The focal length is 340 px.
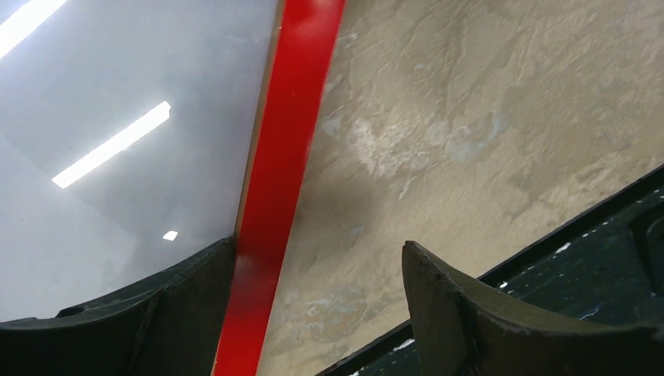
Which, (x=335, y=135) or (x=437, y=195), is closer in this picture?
(x=335, y=135)

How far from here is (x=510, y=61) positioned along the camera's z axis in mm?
154

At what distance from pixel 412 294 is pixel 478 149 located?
3.26 inches

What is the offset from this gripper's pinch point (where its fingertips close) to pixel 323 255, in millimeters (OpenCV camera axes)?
(1, 9, 24)

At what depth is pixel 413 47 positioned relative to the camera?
14.4cm

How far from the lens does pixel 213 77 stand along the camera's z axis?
0.437 ft

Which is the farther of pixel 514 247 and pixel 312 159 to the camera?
pixel 514 247

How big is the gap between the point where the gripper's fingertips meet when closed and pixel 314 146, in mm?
44

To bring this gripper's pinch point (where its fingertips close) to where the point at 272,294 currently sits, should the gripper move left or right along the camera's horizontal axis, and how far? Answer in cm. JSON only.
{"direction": "left", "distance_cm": 2.1}

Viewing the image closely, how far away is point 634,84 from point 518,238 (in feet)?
0.319

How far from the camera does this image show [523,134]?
16.9 centimetres

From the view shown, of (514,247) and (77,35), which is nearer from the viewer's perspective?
(77,35)

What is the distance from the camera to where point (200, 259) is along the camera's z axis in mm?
113

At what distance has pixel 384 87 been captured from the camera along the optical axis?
0.484ft

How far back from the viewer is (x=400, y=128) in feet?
0.510

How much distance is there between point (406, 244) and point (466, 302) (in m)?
0.059

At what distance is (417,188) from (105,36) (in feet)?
0.474

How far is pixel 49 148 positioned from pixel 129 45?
52mm

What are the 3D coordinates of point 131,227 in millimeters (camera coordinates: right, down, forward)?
(-91, 16, 148)

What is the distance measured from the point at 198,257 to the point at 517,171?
0.159 m

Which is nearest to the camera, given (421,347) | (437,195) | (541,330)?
(541,330)

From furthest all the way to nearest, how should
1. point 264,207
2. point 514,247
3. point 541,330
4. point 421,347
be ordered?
point 514,247, point 264,207, point 421,347, point 541,330

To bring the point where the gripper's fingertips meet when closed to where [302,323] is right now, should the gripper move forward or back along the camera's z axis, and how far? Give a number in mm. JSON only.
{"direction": "forward", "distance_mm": 37}

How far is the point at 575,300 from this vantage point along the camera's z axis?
221 mm

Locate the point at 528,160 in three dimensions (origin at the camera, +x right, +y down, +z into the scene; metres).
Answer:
(0.101, -0.016, 0.175)

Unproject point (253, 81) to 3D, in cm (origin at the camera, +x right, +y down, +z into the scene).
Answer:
(-3.4, -4.4, 13.6)

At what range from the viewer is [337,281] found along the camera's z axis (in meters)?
0.179
